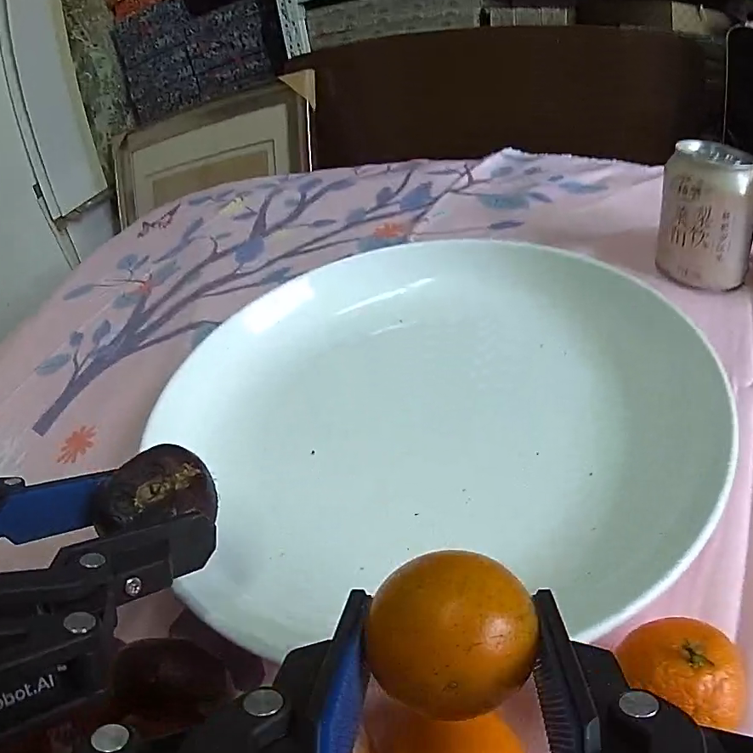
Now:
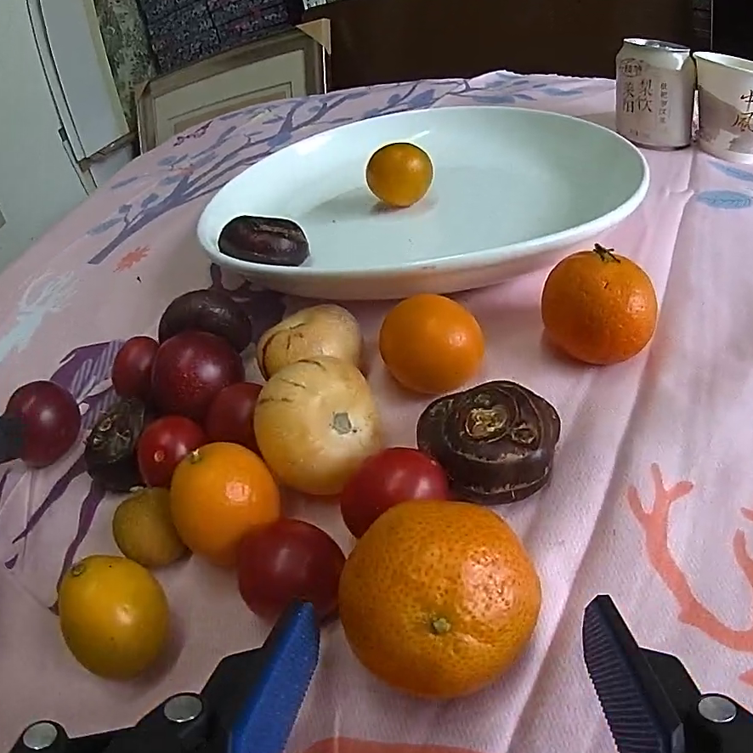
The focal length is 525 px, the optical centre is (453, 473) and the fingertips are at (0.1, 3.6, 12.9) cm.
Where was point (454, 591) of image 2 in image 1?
out of view
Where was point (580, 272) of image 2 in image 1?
[661, 683]
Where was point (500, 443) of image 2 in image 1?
out of view
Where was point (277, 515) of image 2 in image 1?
out of view
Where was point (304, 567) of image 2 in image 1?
out of view
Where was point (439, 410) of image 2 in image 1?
out of view
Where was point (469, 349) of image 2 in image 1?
out of view
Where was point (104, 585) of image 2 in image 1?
out of view
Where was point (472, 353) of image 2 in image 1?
out of view
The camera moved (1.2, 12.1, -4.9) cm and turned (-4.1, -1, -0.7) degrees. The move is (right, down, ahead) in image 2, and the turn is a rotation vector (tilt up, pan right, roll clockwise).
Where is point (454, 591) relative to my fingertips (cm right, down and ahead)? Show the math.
Match in image 1: out of view, so can't triangulate
Depth ≈ 10.5 cm
Right of the camera = (x − centre x) × depth / focal length = (454 − 453) × 10.5 / 525 = 0.0 cm
Down from the camera = (y − centre y) × depth / focal length = (591 − 473) × 10.5 / 525 = 2.4 cm
From the fingertips = (right, down, depth) − fingertips = (0.0, 2.4, 10.5) − (0.1, 3.6, 12.9) = (-0.1, -1.2, -2.4) cm
Between the fingers? no
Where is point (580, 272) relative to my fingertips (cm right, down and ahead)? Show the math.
Match in image 1: (661, 683)
Lens distortion: too large to triangulate
Depth ≈ 17.6 cm
Right of the camera ≈ 4.6 cm
Down from the camera ≈ -7.3 cm
From the fingertips = (right, down, depth) − fingertips = (4.6, -7.3, 17.6) − (0.1, 3.6, 12.9) = (4.5, -10.9, 4.7) cm
Between the fingers? no
